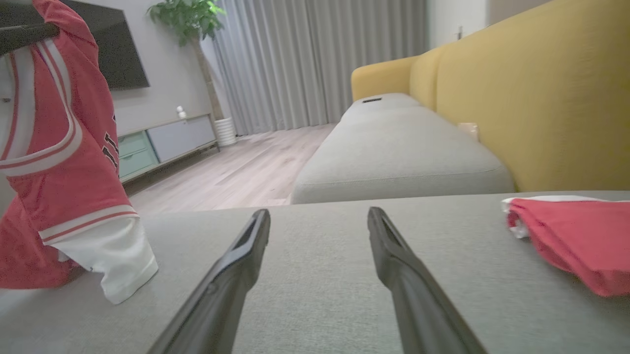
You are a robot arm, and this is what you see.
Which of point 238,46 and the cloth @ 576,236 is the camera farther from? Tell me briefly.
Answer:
Point 238,46 is deeper.
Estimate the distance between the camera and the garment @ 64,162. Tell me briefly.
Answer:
It's roughly 25.0 cm from the lens.
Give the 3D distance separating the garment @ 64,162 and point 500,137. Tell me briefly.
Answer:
About 87.8 cm.
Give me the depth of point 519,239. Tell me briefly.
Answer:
It's 26.4 cm away.
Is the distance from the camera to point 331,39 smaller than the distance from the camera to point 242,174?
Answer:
No
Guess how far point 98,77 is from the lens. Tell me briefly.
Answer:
It's about 28.1 cm away.
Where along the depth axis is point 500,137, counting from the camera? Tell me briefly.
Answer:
Somewhere near 64.7 cm.
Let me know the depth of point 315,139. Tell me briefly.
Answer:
I'd estimate 286.8 cm.
